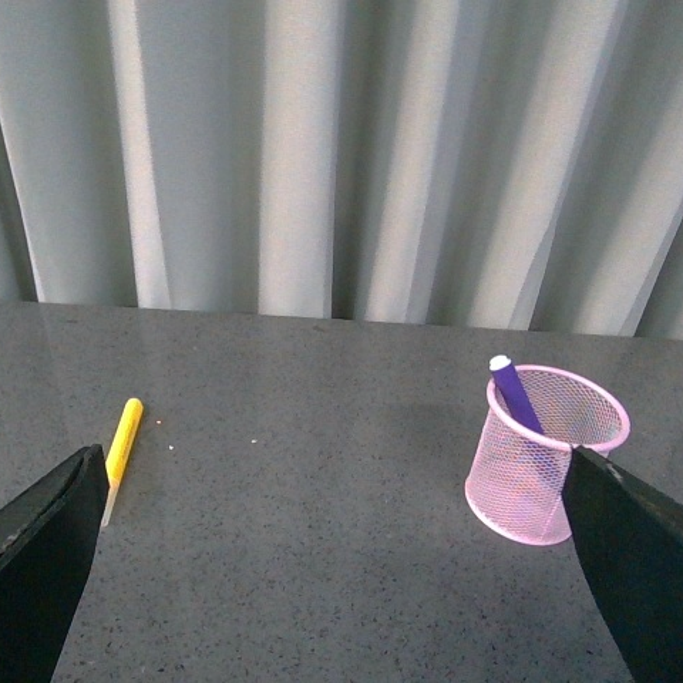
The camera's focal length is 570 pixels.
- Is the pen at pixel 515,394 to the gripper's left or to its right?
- Right.
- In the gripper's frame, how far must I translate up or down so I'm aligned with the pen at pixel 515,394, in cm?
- 15.0 cm down.
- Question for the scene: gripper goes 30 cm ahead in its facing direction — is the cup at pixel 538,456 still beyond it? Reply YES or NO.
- NO.
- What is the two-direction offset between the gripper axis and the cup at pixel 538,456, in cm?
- 15.6 cm right, then 16.7 cm down.
